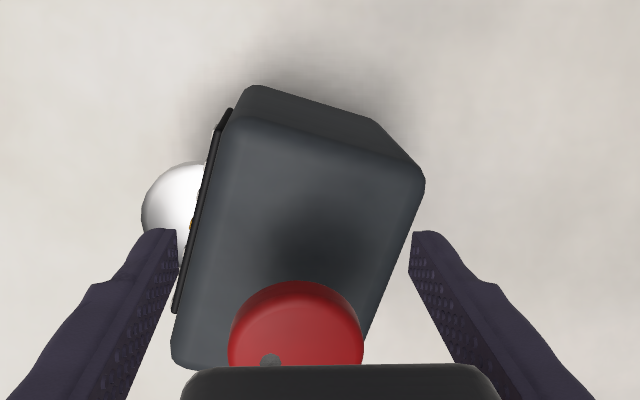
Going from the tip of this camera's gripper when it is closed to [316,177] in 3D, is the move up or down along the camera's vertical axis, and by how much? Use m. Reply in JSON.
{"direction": "up", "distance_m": 0.028}

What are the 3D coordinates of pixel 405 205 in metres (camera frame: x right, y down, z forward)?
(0.040, 0.003, 0.223)

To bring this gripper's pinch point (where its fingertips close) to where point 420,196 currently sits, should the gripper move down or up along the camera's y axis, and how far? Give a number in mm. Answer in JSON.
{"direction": "up", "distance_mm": 20}

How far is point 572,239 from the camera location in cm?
38.7

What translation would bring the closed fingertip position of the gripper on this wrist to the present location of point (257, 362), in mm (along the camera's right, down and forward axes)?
(-15, 42, 10)

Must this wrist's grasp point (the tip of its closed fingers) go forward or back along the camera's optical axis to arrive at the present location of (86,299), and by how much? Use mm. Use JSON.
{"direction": "back", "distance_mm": 51}

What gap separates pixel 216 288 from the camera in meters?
0.229

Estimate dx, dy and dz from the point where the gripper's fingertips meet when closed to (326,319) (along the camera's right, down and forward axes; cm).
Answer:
(1.1, 2.5, 0.6)

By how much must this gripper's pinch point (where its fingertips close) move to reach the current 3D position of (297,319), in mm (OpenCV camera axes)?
(0, 25, 5)

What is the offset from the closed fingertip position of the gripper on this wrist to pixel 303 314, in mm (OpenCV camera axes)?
(2, 23, 4)

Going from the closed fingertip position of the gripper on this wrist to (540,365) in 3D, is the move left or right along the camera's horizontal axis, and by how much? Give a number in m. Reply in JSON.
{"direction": "right", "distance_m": 0.054}

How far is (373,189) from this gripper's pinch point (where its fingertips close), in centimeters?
6.4

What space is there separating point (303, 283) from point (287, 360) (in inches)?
1.15

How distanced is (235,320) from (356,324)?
0.148 ft

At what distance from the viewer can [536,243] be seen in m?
0.385

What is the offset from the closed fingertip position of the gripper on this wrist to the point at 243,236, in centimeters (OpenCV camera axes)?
(-2.7, -0.1, 5.4)

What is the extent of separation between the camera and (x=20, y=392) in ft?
0.284

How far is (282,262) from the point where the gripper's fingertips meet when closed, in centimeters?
6.2

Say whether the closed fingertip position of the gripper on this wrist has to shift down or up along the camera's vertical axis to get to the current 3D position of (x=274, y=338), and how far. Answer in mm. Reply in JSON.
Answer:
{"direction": "down", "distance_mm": 32}

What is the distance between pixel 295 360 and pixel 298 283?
29 millimetres
